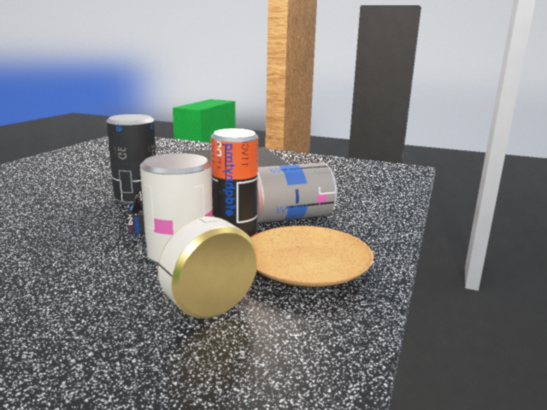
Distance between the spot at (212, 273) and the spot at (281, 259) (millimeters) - 139 mm
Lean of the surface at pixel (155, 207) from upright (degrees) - 0 deg
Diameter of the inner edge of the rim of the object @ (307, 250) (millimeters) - 137 mm
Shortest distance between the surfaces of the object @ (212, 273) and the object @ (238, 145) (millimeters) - 84 mm
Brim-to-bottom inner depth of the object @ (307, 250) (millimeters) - 16 mm
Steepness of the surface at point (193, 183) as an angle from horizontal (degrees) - 90 deg
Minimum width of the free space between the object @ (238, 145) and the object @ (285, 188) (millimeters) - 20 mm
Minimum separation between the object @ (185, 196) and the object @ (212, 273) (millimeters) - 64 mm
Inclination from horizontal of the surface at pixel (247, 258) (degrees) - 90 deg
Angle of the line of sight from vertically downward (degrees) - 70 deg
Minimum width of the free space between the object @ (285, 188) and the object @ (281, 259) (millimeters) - 38 mm
